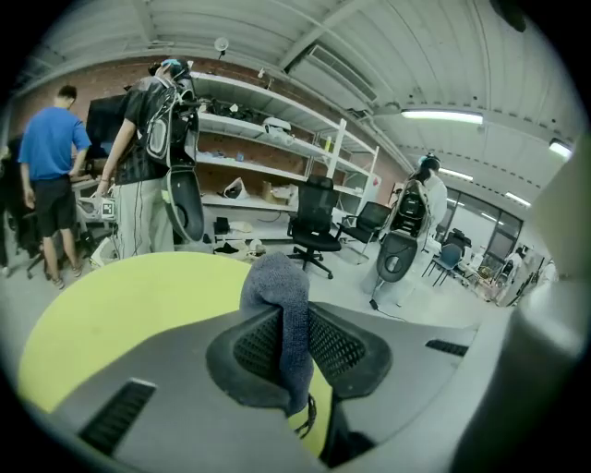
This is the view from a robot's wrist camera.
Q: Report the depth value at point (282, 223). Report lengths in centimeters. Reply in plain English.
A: Around 251 centimeters.
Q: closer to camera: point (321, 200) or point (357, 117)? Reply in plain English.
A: Looks like point (321, 200).
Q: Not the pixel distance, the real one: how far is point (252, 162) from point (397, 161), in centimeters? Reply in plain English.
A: Roughly 476 centimeters in a straight line.
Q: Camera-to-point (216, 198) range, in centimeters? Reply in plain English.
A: Close to 143 centimeters.
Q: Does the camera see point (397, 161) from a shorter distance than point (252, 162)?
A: no
